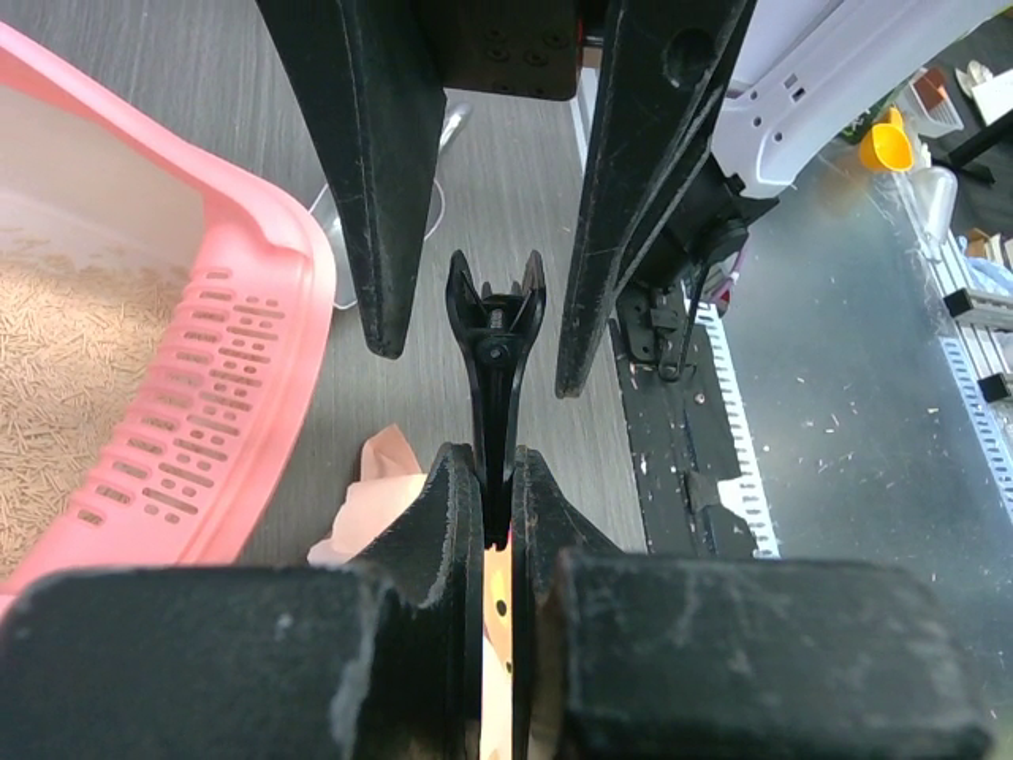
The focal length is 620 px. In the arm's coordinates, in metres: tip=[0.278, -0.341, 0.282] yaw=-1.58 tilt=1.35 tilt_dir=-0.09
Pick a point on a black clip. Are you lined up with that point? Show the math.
Black clip: at (494, 325)
Where the gripper would land if lowered vertically: (493, 459)
Gap right in the picture ≈ -0.004 m
Gap up in the picture ≈ 0.030 m
Picture right, in the arm's axes = (cos(yaw), sin(yaw)) = (cos(-1.58), sin(-1.58)) = (-0.009, -1.000)
Picture up, in the arm's axes = (-sin(yaw), cos(yaw)) = (1.000, -0.009)
Move = gap right · picture right + gap up · picture up = -0.004 · (-0.009, -1.000) + 0.030 · (1.000, -0.009) = (0.030, 0.004) m
Target = tip + move = (0.278, -0.341) + (0.030, 0.004) = (0.308, -0.337) m
Distance to move = √(0.030² + 0.004²) = 0.030 m
Lined up (within 0.02 m)? 0.030 ≥ 0.02, so no
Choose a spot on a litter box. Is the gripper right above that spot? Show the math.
Litter box: at (103, 186)
Where the gripper would land if lowered vertically: (493, 459)
Gap right in the picture ≈ -0.176 m
Gap up in the picture ≈ 0.225 m
Picture right, in the arm's axes = (cos(yaw), sin(yaw)) = (cos(-1.58), sin(-1.58)) = (-0.009, -1.000)
Picture up, in the arm's axes = (-sin(yaw), cos(yaw)) = (1.000, -0.009)
Move = gap right · picture right + gap up · picture up = -0.176 · (-0.009, -1.000) + 0.225 · (1.000, -0.009) = (0.227, 0.174) m
Target = tip + move = (0.278, -0.341) + (0.227, 0.174) = (0.505, -0.167) m
Distance to move = √(0.227² + 0.174²) = 0.286 m
Lined up (within 0.02 m)? 0.286 ≥ 0.02, so no
